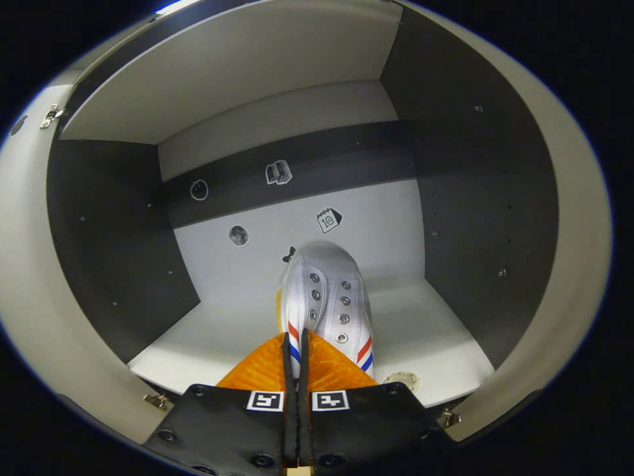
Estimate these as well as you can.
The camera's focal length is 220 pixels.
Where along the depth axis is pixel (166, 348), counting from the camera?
229 millimeters
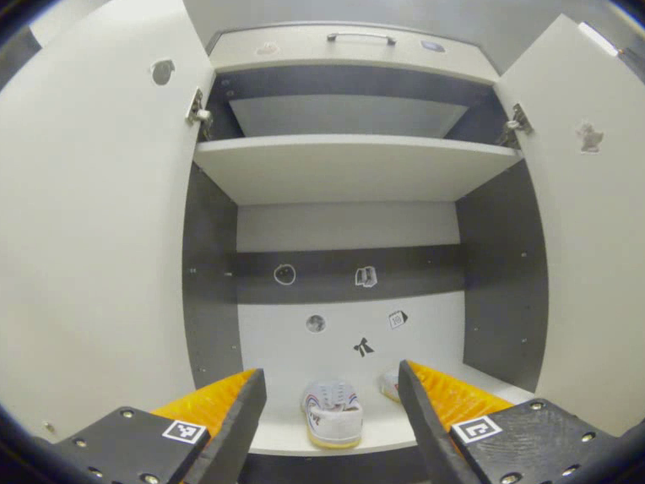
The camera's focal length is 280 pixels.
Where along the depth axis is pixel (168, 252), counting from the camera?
246 millimeters
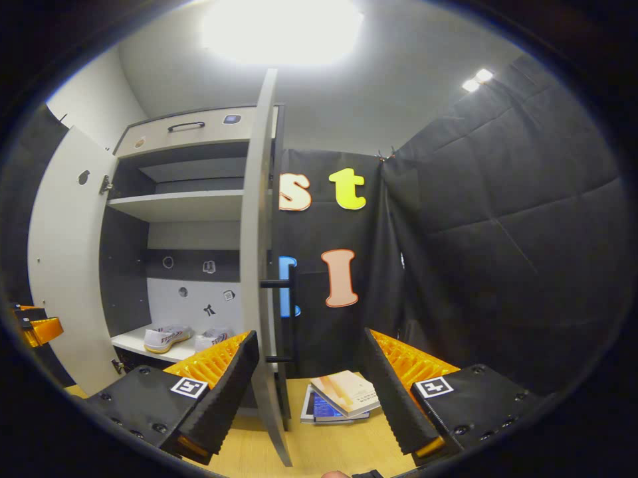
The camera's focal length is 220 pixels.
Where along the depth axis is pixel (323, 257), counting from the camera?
1023 millimeters
